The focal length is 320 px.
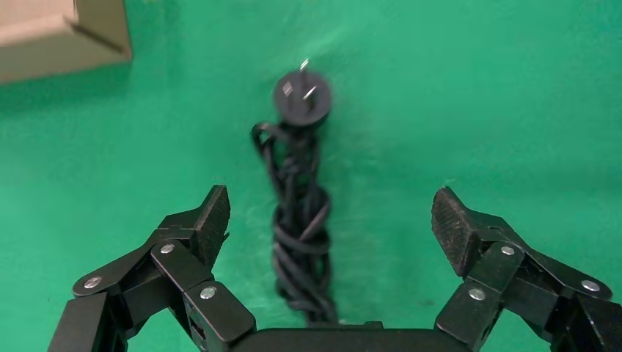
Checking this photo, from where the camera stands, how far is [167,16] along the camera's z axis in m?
0.210

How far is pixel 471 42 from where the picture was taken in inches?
7.35

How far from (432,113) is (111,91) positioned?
8.43 inches

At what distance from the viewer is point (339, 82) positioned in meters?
0.198

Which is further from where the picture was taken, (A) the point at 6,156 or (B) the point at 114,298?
(A) the point at 6,156

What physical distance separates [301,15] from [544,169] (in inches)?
6.80

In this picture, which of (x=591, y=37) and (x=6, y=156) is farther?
(x=6, y=156)

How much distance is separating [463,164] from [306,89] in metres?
0.104

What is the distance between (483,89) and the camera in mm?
187

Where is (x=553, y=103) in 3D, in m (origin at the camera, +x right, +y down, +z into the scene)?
(0.140, -0.044, 0.183)

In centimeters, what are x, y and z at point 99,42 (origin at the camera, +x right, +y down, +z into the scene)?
(-12.8, -8.3, 19.0)

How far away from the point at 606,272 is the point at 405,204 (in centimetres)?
12.0

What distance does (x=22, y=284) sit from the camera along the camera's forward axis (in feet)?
0.789

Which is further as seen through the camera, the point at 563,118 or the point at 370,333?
the point at 563,118

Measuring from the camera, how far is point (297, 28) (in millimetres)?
200

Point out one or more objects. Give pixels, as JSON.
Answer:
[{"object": "cable", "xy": [297, 213]}]

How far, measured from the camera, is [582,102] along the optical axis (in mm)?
180

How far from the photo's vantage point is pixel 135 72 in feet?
0.707
